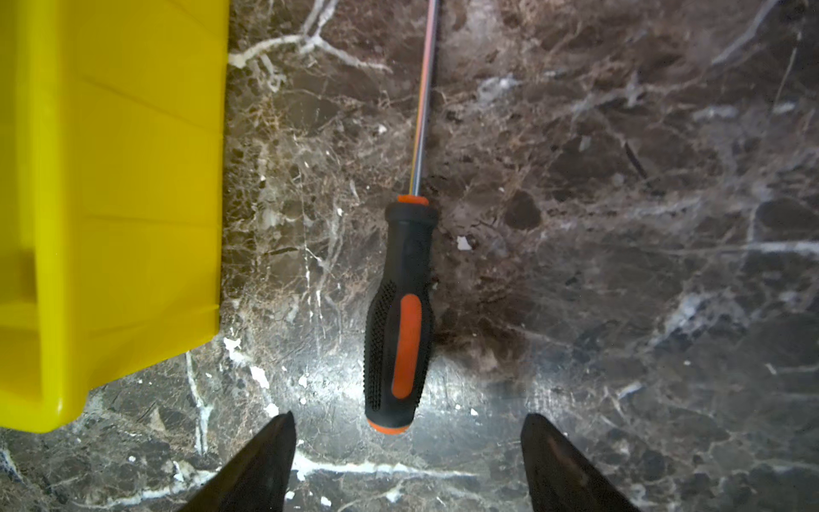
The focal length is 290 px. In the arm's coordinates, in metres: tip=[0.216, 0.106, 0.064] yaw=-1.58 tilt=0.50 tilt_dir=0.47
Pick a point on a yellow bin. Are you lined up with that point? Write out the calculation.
Yellow bin: pixel (110, 177)
Where the gripper would land: (419, 386)
Gap right in the image ≈ -0.117 m
Gap up in the image ≈ 0.081 m
Image right, in the arm's axes = (cos(yaw), sin(yaw)) = (cos(-1.58), sin(-1.58)) = (-0.009, -1.000)
Image up, in the arm's axes = (-sin(yaw), cos(yaw)) = (1.000, -0.009)
Move = gap right × image right + gap up × image up = -0.117 × (-0.009, -1.000) + 0.081 × (1.000, -0.009) = (0.082, 0.116) m
Target = tip + move = (0.216, 0.106) + (0.082, 0.116) = (0.298, 0.222) m
Length of the move = √(0.082² + 0.116²) = 0.142 m
Lined up (within 0.02 m)? 0.142 ≥ 0.02, so no
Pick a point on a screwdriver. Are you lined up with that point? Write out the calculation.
Screwdriver: pixel (401, 319)
Where the gripper would land: (419, 386)
Gap right in the image ≈ -0.007 m
Gap up in the image ≈ 0.027 m
Image right, in the arm's axes = (cos(yaw), sin(yaw)) = (cos(-1.58), sin(-1.58)) = (-0.009, -1.000)
Image up, in the arm's axes = (-sin(yaw), cos(yaw)) = (1.000, -0.009)
Move = gap right × image right + gap up × image up = -0.007 × (-0.009, -1.000) + 0.027 × (1.000, -0.009) = (0.027, 0.007) m
Target = tip + move = (0.216, 0.106) + (0.027, 0.007) = (0.243, 0.113) m
Length of the move = √(0.027² + 0.007²) = 0.028 m
Lined up (within 0.02 m)? 0.028 ≥ 0.02, so no
